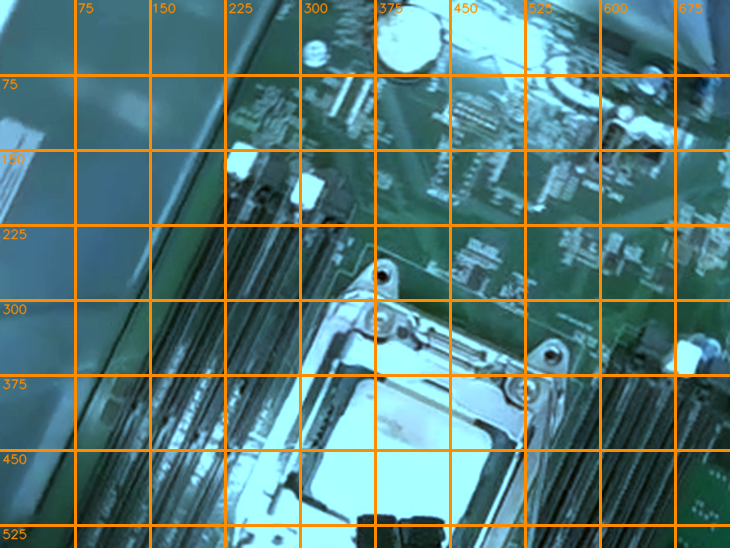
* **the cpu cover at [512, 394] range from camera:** 0.231 metres
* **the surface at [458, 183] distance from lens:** 0.238 metres
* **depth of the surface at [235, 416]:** 0.234 metres
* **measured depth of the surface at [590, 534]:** 0.234 metres
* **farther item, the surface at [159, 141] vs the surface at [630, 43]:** the surface at [630, 43]
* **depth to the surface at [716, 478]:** 0.222 metres
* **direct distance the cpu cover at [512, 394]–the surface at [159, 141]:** 0.120 metres
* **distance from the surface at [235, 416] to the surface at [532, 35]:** 0.144 metres
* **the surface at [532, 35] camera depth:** 0.238 metres
